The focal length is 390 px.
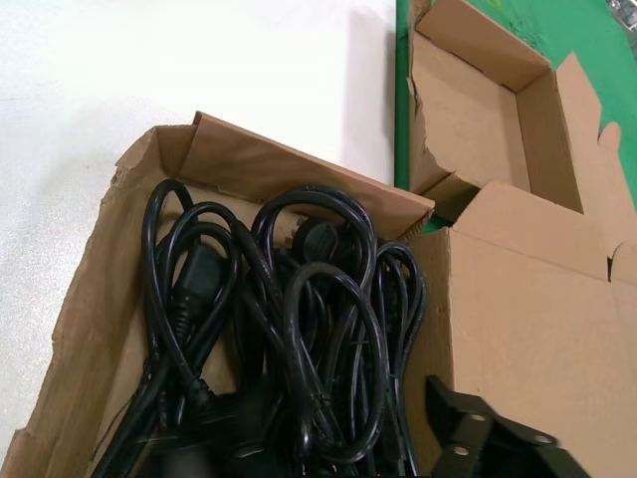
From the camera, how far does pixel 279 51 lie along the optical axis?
0.35 meters

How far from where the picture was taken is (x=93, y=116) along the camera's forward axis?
0.840 ft

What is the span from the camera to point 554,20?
67.5cm

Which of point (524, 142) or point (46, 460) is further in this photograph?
point (524, 142)

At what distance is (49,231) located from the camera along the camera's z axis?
221mm

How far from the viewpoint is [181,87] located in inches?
11.58

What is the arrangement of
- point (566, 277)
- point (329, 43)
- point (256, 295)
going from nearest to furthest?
point (256, 295), point (566, 277), point (329, 43)

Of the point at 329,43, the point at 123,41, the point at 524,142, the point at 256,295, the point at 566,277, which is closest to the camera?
the point at 256,295

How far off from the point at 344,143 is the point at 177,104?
141 millimetres

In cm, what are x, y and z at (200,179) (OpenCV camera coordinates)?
(-8.0, -4.1, 25.8)

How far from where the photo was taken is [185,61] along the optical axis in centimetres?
30.4

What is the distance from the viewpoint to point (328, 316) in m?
0.22

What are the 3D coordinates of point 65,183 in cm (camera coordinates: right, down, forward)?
(-15.5, -3.5, 23.4)

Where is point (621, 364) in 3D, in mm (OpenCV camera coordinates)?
(241, 99, 308)

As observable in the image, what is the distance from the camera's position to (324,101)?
13.95 inches

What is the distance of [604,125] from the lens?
61.1cm

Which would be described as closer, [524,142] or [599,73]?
[524,142]

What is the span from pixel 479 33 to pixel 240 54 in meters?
0.28

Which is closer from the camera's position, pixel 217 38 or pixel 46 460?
pixel 46 460

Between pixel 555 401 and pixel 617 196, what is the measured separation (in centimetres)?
39.9

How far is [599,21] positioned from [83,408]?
3.414 feet

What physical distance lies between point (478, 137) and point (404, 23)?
0.15 metres

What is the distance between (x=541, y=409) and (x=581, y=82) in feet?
1.50
